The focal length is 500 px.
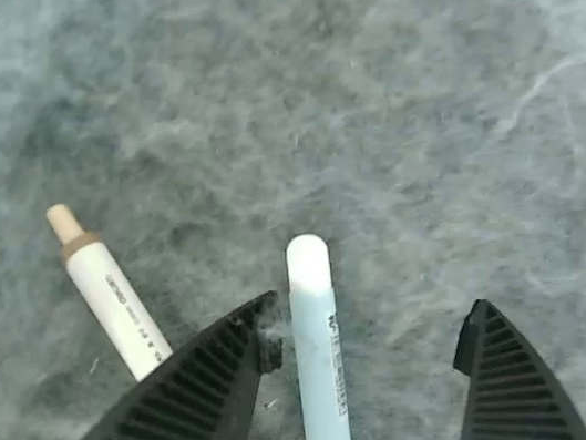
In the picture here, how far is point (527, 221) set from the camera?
144 millimetres

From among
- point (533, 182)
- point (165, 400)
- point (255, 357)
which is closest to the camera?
point (165, 400)

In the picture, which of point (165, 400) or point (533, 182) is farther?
point (533, 182)

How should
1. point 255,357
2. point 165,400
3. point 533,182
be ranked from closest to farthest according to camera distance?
point 165,400 < point 255,357 < point 533,182

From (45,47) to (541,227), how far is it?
0.479ft

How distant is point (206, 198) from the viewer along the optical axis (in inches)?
5.42

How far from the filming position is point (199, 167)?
0.14m

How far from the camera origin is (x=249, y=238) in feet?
0.45

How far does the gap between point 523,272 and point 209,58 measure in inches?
4.27

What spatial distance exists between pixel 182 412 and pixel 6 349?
69 millimetres

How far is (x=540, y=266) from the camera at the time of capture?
0.14m

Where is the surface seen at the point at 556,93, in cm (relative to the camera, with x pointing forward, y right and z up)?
(14.5, 7.8, 3.8)

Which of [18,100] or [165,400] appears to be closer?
[165,400]

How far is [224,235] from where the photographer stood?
0.14 m

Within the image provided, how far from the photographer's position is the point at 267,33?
14.0 cm

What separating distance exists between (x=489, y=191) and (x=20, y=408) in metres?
0.14

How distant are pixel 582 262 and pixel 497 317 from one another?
0.163 feet

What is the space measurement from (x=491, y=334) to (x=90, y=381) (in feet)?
0.34

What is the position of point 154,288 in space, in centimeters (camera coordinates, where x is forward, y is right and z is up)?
(13.6, -3.7, -1.8)

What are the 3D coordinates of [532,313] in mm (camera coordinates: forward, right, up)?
(144, 71, -28)

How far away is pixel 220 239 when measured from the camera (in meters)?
0.14

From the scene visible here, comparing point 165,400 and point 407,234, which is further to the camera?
point 407,234

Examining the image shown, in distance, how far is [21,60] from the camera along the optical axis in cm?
13.5
